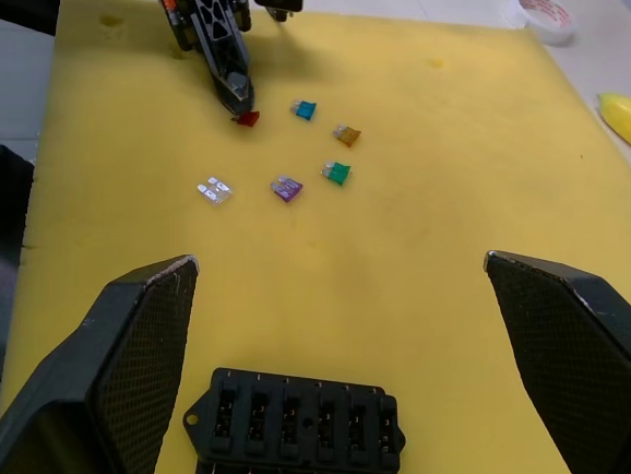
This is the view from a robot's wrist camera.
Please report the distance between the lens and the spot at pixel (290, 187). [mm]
Around 298 mm
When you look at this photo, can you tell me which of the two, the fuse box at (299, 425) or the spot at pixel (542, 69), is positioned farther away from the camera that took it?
The spot at pixel (542, 69)
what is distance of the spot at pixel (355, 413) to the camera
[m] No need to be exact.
Around 0.21 m
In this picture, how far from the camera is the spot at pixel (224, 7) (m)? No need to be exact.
Around 0.32 m
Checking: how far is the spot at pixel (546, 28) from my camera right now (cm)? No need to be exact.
Around 52 cm
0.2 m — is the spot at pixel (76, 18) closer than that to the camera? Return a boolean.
False
